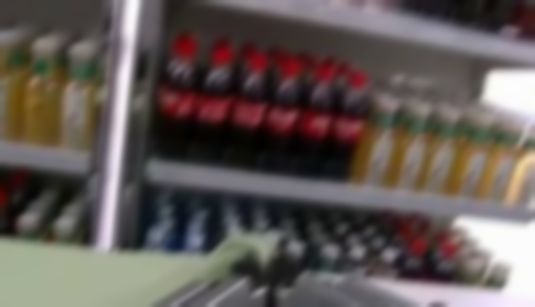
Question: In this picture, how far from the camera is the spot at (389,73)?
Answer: 1337 mm

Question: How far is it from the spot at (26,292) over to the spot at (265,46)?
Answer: 1002 mm

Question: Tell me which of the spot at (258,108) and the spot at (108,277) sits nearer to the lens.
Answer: the spot at (108,277)

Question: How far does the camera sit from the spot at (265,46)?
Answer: 1242 mm

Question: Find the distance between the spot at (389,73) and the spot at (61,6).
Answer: 873 mm

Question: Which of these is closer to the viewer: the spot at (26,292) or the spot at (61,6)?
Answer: the spot at (26,292)

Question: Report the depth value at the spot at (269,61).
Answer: 1104 mm

